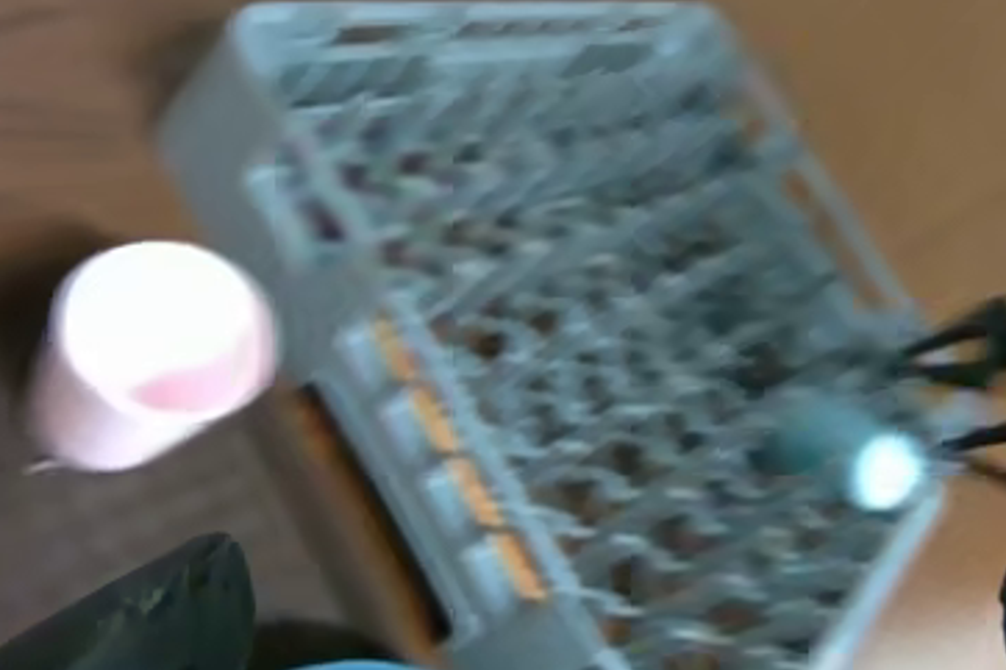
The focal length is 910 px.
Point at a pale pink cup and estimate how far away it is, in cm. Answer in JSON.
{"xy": [159, 360], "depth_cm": 39.1}
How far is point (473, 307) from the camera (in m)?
0.555
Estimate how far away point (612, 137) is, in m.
0.729
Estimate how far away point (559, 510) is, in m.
0.529
